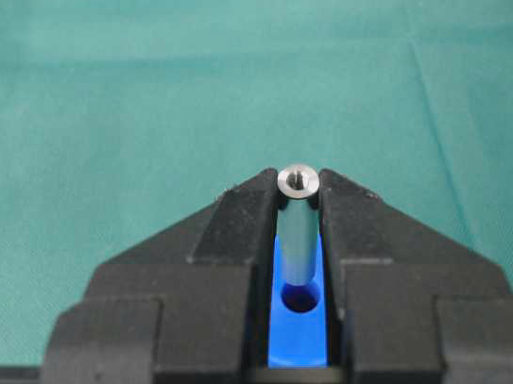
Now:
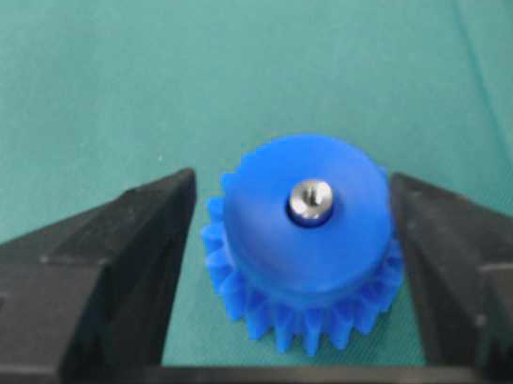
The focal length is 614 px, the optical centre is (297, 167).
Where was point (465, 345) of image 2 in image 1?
on the gripper
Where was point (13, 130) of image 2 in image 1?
[51, 220]
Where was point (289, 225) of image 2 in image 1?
[285, 308]
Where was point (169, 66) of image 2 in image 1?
[184, 164]
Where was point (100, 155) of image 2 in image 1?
[125, 242]
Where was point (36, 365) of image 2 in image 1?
on the gripper
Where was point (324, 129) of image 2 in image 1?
hidden
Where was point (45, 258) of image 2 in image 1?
on the gripper
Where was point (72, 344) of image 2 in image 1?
on the gripper
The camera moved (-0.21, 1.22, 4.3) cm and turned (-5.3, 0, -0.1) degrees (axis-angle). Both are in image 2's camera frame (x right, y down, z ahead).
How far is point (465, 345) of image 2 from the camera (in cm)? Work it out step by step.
In image 1: it moves with the camera, so can't triangulate
Depth by eye: about 11.7 cm
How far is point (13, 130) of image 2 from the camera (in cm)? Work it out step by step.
In image 1: (51, 220)
Lens distortion: small
Without the rotation = (51, 220) rotated by (5.3, 0, 0.1) degrees = (52, 163)
Disparity in x = 52 - 13 = 39 px
Pixels from centre = 52 - 297 = -245 px
Depth = (focal length * move right - pixels from centre * move ahead) / disparity = (614 * (-0.21) - (-245) * 4.3) / 39 = (-128.94 - (-1053.5)) / 39 = 924.56 / 39 = 23.7 cm
